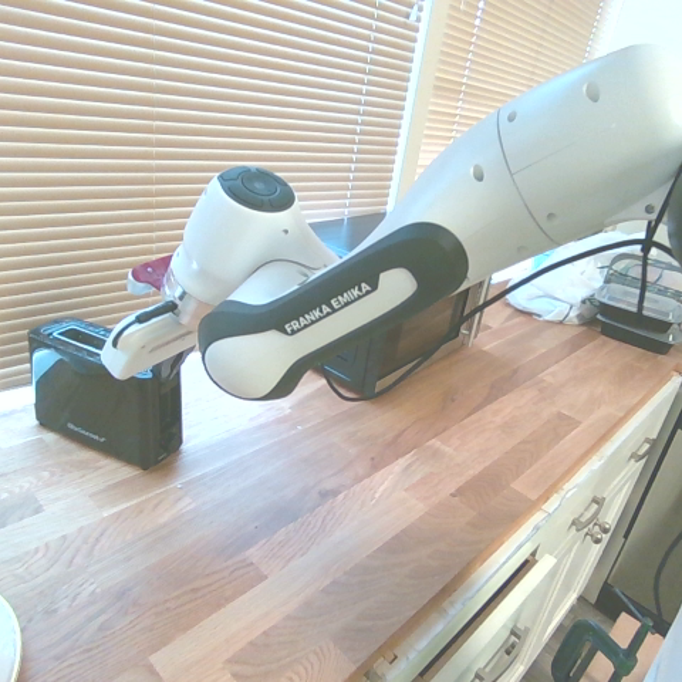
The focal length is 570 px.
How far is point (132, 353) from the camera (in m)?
0.574
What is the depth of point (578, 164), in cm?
34.7
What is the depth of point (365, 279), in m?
0.404
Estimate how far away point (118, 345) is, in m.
0.571
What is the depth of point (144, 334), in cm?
57.1
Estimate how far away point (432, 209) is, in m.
0.389
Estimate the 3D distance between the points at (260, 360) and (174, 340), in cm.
20.7
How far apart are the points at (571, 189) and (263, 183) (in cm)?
27.5
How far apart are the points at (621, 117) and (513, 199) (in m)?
0.077
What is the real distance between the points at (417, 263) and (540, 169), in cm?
9.8
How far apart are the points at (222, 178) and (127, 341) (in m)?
0.195
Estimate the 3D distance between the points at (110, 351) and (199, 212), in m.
0.186
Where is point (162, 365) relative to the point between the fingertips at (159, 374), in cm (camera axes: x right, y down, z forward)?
1.9, -1.3, -4.3
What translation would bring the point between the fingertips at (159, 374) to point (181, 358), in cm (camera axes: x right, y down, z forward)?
3.8, -2.2, -3.1
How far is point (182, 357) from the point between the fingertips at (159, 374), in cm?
5.6
